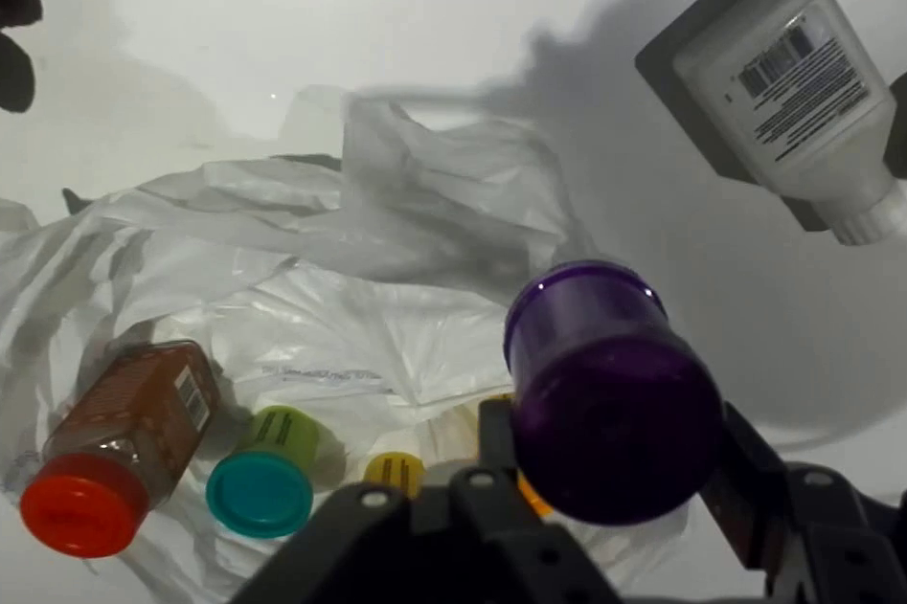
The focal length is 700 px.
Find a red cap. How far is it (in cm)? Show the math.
Location: (82, 499)
Edge pixels: (35, 479), (135, 533)
Apparent span = sqrt((135 - 35)^2 + (533 - 479)^2) = 114 px
Actual span ≈ 4.2 cm
Depth = focal length * actual span / apparent span = 700 * 4.2 / 114 = 25.8 cm
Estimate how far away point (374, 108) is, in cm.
30.5
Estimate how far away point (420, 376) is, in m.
0.362
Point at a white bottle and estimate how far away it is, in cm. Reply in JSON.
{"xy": [777, 70], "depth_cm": 26.5}
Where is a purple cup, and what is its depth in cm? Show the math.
Location: (619, 405)
Edge pixels: (513, 403), (712, 380)
Apparent span = sqrt((712 - 513)^2 + (403 - 380)^2) = 200 px
Actual span ≈ 4.1 cm
Depth = focal length * actual span / apparent span = 700 * 4.1 / 200 = 14.3 cm
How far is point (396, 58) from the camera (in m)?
0.296
